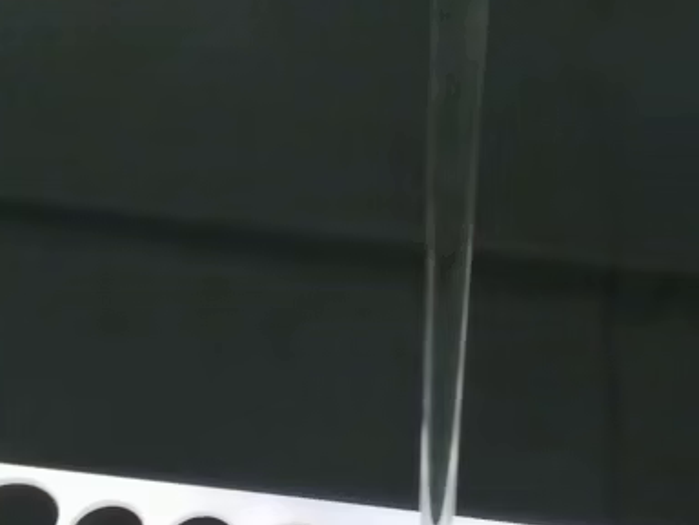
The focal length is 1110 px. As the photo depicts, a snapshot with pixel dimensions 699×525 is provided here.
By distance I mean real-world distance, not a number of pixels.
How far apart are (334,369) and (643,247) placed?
0.19 metres

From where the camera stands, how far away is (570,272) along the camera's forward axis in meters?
0.57

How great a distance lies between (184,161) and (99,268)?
9.6 centimetres

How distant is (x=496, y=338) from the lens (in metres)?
0.53

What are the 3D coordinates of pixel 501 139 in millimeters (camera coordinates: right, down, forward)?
(90, -73, 656)

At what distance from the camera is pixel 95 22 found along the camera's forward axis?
0.73 metres

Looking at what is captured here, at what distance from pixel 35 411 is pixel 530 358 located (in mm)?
225

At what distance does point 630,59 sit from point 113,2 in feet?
1.11

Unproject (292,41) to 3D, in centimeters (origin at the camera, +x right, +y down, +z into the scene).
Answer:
(-3.6, -14.2, 72.5)

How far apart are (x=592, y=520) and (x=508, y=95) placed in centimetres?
31.5

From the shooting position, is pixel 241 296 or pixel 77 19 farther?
pixel 77 19

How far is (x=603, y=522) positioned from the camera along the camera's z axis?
456mm

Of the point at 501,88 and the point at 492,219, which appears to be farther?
the point at 501,88

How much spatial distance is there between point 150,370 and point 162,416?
28 mm

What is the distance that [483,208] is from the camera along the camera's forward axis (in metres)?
0.61

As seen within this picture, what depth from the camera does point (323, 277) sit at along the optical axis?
560 mm

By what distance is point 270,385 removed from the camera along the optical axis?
19.89 inches

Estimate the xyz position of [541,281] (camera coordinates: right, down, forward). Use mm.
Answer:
(99, 10, 566)

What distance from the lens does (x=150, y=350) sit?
0.52m

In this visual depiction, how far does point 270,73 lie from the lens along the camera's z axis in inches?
27.43

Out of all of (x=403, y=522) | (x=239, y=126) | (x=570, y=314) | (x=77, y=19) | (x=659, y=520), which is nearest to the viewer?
(x=403, y=522)

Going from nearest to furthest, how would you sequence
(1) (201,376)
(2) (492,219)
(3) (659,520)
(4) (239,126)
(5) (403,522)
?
(5) (403,522) < (3) (659,520) < (1) (201,376) < (2) (492,219) < (4) (239,126)

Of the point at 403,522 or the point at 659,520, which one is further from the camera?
the point at 659,520
